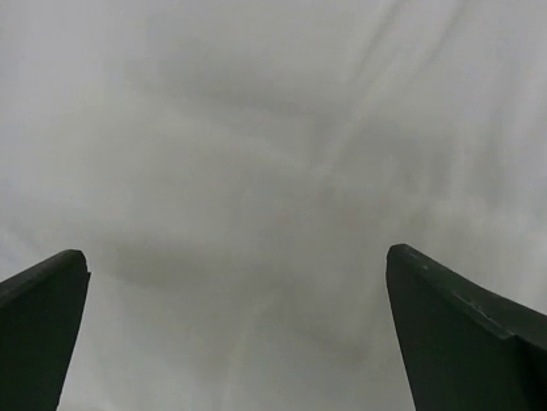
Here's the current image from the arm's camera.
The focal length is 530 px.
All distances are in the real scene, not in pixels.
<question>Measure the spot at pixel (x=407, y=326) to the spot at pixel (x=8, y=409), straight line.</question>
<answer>Somewhere around 9.2 cm.</answer>
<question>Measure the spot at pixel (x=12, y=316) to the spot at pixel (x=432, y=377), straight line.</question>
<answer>Somewhere around 8.8 cm.</answer>
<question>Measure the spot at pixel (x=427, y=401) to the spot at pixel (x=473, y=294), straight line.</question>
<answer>Somewhere around 3.0 cm.</answer>
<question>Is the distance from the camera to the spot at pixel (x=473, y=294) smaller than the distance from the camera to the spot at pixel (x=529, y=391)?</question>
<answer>No.</answer>
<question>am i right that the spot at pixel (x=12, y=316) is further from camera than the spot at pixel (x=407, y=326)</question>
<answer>No.</answer>
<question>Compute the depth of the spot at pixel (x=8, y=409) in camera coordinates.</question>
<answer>Estimated at 10.1 cm.</answer>
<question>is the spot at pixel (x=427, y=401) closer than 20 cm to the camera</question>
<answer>Yes.</answer>
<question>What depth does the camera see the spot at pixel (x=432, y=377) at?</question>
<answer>11.5 cm or so.</answer>
